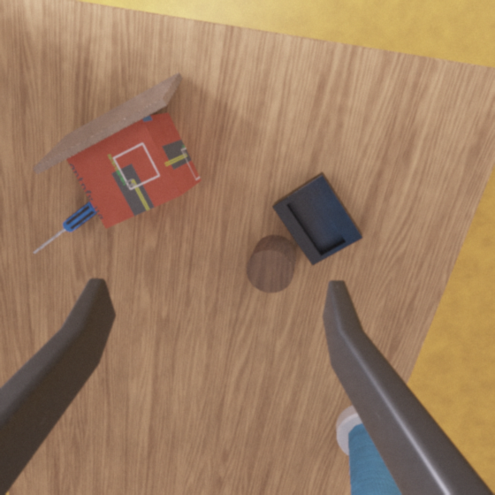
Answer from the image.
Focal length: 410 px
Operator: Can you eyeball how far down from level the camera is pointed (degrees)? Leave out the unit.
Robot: 66
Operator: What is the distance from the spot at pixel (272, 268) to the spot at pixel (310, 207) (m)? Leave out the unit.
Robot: 0.081
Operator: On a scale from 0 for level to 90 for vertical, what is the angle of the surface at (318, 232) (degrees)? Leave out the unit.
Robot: 0
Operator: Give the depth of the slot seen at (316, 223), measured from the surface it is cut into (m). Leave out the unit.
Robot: 0.012
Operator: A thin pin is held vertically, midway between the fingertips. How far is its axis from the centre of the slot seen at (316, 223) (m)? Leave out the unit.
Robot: 0.082
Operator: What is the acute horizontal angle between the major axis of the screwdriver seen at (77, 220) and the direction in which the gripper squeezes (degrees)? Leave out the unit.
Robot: 35
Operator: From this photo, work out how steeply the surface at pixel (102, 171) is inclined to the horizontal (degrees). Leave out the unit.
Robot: 0
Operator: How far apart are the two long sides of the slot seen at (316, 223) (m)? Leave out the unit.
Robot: 0.032
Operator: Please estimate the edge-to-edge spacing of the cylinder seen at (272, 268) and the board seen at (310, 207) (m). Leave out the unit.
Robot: 0.010
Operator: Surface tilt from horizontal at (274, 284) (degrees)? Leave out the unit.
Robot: 0
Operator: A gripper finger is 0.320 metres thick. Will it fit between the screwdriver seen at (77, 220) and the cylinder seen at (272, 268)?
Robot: No
